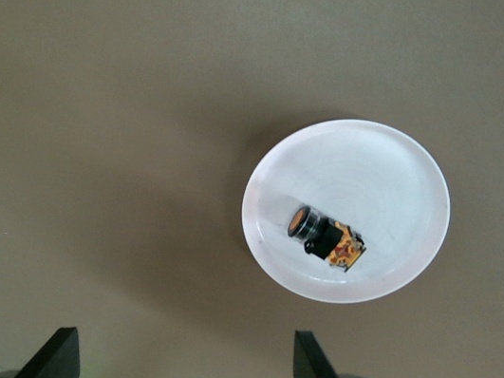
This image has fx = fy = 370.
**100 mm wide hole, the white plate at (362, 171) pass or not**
No.

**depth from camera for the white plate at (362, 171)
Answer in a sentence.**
The white plate at (362, 171) sits 336 mm from the camera.

